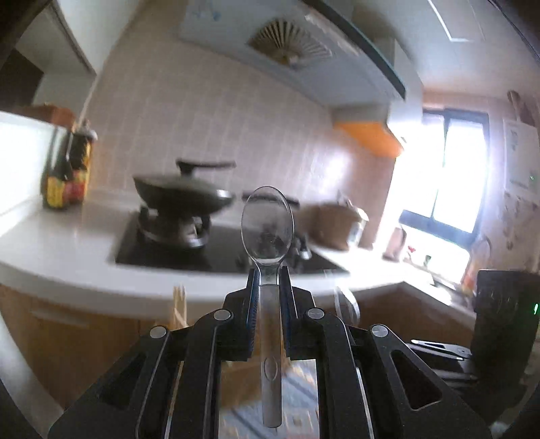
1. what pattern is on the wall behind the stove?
It has a grid of tiles with thin lines between them.
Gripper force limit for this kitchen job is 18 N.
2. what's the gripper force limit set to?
18 N
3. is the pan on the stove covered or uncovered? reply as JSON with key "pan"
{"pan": "covered"}
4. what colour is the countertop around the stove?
The countertop is white.
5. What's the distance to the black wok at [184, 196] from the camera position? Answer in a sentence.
It's roughly 45.0 centimeters from the lens.
